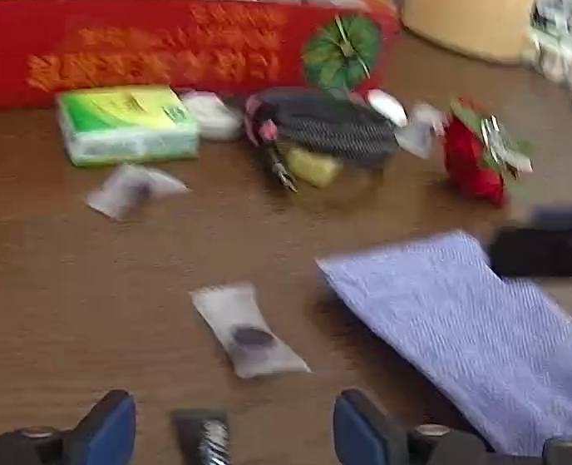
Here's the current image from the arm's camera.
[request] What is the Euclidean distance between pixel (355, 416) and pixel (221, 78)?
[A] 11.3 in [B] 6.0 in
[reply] [A] 11.3 in
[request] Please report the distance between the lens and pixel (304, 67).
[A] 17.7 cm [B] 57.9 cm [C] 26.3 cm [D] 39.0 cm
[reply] [D] 39.0 cm
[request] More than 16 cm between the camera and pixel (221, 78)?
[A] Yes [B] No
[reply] [A] Yes
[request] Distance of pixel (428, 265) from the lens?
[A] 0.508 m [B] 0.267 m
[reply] [B] 0.267 m
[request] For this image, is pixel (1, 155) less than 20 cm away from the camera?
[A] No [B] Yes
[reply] [A] No
